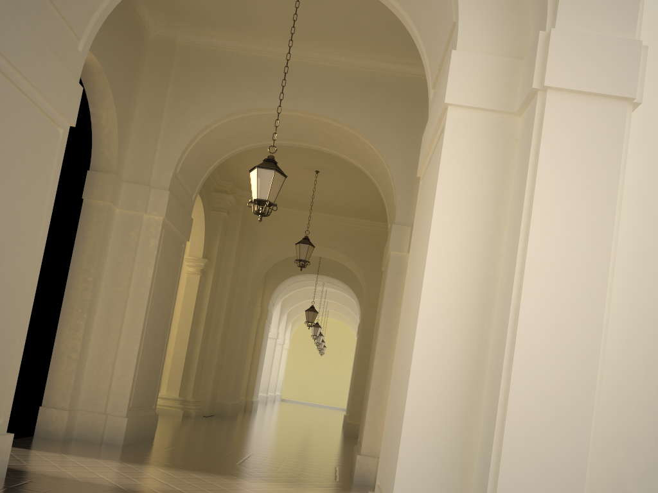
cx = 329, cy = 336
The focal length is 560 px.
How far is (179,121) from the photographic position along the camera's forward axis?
8966 mm

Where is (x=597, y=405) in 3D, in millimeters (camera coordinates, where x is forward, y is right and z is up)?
(3662, 1746, -451)

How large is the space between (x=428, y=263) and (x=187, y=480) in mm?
4150

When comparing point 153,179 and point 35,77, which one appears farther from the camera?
point 153,179

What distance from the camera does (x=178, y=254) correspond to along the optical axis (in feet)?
32.4

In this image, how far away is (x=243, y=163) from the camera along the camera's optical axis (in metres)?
14.2

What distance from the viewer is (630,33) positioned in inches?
152

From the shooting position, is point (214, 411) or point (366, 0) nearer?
point (366, 0)

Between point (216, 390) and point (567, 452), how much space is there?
1400 centimetres

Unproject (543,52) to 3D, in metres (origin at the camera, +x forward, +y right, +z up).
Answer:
(3.87, 1.48, 1.95)

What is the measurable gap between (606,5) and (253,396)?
61.9 feet

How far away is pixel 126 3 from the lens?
803 centimetres

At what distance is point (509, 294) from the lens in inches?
150

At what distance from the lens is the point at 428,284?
13.5 feet

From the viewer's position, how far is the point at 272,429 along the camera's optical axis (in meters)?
15.2

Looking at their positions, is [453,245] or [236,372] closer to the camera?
[453,245]

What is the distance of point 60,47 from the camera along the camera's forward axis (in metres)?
5.36

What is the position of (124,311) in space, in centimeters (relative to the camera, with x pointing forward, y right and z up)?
(862, -313, 39)

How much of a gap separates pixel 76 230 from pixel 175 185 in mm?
1693

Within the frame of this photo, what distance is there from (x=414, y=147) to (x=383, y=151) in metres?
0.49

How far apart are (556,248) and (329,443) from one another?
10.6 meters

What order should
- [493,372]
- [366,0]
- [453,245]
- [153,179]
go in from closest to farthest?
[493,372] → [453,245] → [366,0] → [153,179]

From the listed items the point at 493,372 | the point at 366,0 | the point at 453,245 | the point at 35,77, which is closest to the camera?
the point at 493,372
